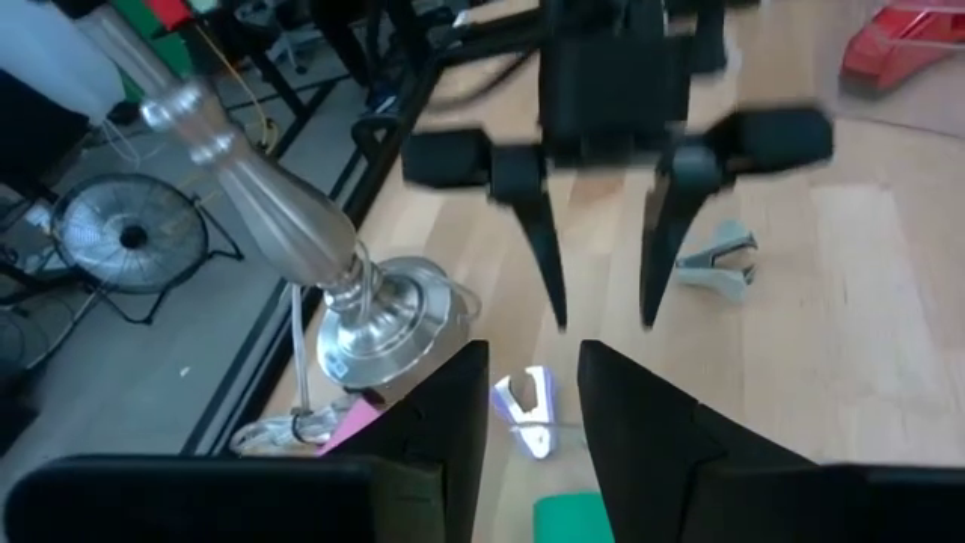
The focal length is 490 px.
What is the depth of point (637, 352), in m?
0.336
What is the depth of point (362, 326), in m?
0.372
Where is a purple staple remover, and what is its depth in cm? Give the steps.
Pixel: (534, 436)
Edge pixels: (500, 415), (551, 412)
Apparent size = sqrt((551 - 500)^2 + (415 - 412)^2) = 51 px
Physical size: about 3.6 cm
Distance = focal length * physical size / apparent size = 490 * 3.6 / 51 = 34.6 cm
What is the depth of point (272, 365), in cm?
44.8
